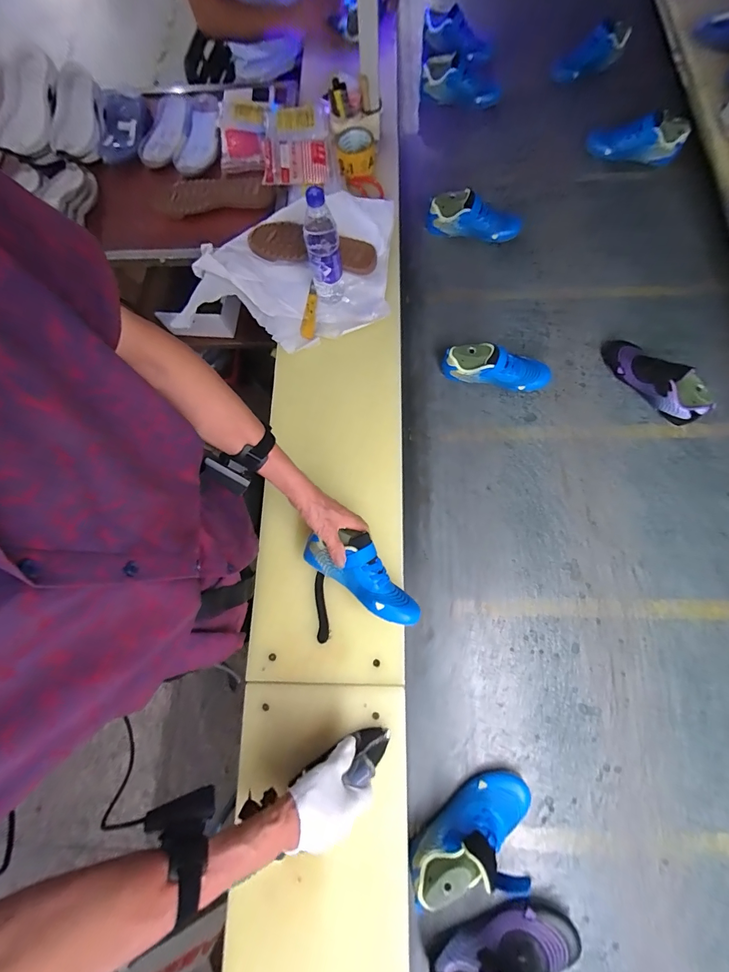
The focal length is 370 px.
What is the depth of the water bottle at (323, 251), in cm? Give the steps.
Opposite edges: (313, 185), (332, 302)
Physical size across the view: about 22.2 cm
Size in pixels = sqrt((332 - 313)^2 + (302 - 185)^2) = 119 px
Depth = focal length * physical size / size in pixels = 370 * 22.2 / 119 = 69.0 cm
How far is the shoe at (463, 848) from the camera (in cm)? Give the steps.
Opposite edges: (489, 768), (489, 894)
Physical size across the view: about 18.8 cm
Size in pixels = 894 - 768 = 126 px
Depth = focal length * physical size / size in pixels = 370 * 18.8 / 126 = 55.2 cm
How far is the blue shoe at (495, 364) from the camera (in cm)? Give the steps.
Opposite edges: (442, 356), (551, 376)
Physical size across the view: about 22.7 cm
Size in pixels = sqrt((551 - 442)^2 + (376 - 356)^2) = 111 px
Depth = focal length * physical size / size in pixels = 370 * 22.7 / 111 = 75.7 cm
